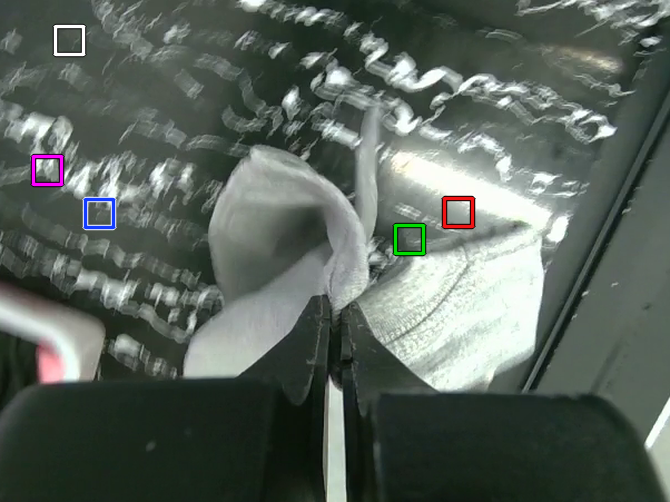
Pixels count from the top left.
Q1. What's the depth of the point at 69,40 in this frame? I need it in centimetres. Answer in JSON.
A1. {"value_cm": 42.0}

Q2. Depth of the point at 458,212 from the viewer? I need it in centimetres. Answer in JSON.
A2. {"value_cm": 41.2}

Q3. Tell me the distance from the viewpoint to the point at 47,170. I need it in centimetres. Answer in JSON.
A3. {"value_cm": 44.0}

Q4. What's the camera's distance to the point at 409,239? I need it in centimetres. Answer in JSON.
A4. {"value_cm": 42.0}

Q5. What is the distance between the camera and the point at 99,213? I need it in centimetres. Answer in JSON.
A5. {"value_cm": 44.2}

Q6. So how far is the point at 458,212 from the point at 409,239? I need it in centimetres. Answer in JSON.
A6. {"value_cm": 5.3}

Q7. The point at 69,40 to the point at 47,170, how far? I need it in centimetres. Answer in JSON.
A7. {"value_cm": 12.8}

